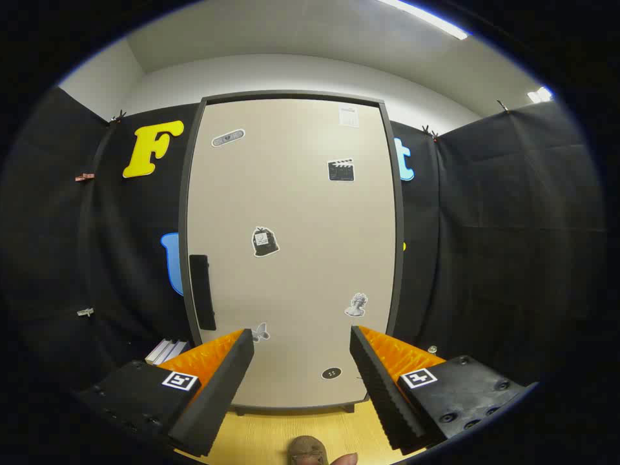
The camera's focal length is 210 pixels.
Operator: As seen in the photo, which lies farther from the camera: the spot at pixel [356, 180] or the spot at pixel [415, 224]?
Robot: Between the spot at pixel [356, 180] and the spot at pixel [415, 224], the one lying at greater depth is the spot at pixel [415, 224].
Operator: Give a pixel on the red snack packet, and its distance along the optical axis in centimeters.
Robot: There isn't a red snack packet in this view.
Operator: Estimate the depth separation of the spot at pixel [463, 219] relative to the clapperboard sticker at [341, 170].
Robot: Measured from the camera, the spot at pixel [463, 219] sits behind the clapperboard sticker at [341, 170] by 53.9 cm.
